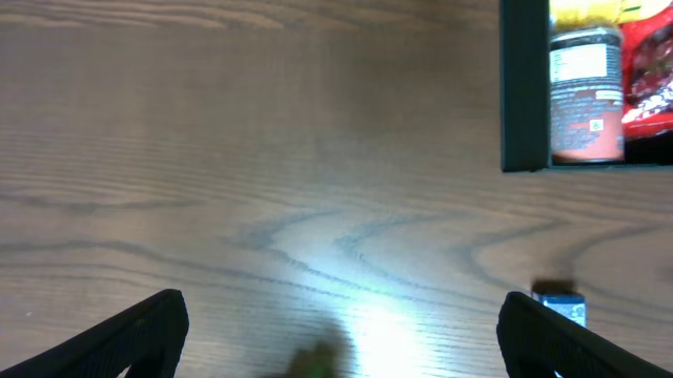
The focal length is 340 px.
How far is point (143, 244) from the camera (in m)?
0.363
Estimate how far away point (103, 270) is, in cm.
36.8
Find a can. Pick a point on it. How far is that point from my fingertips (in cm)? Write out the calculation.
Where the fingertips would meet: pixel (335, 309), depth: about 9.5 cm
Can: pixel (585, 50), depth: about 25.7 cm
Forward = object depth - fingertip depth = 25.7 - 9.5 = 16.2 cm
Right of the fingertips: about 18.9 cm
Down from the fingertips: about -13.9 cm
Straight-line distance = sqrt(forward^2 + right^2 + down^2) = sqrt(16.2^2 + 18.9^2 + (-13.9)^2) = 28.5 cm
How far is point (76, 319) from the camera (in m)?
0.372
